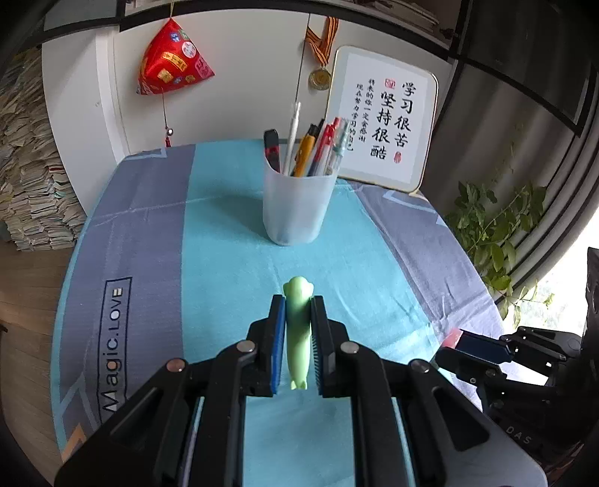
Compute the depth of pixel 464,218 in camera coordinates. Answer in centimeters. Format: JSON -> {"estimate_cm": 45.9}
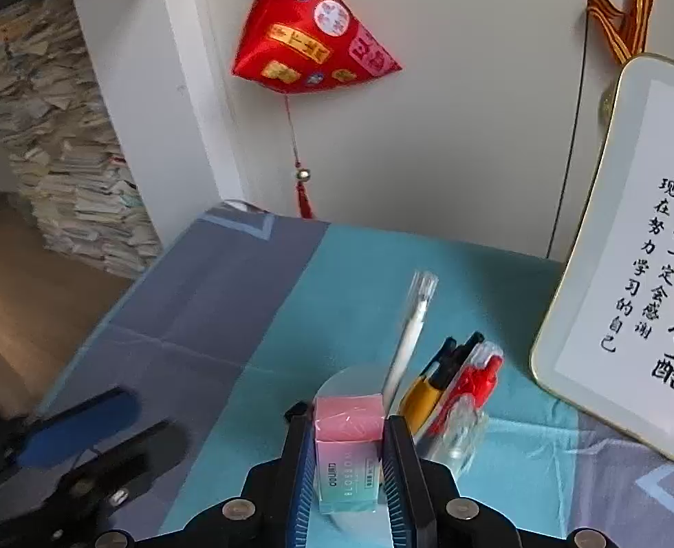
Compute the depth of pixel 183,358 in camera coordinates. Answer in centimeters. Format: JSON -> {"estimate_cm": 32.9}
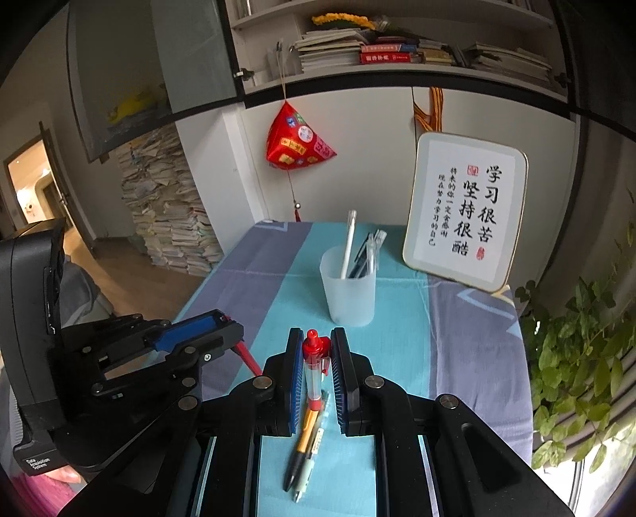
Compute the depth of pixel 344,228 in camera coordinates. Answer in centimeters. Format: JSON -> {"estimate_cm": 53.9}
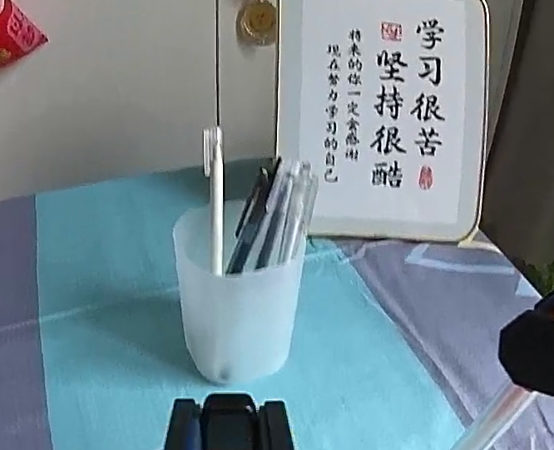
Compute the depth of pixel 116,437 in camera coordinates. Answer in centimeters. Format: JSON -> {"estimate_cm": 27.1}
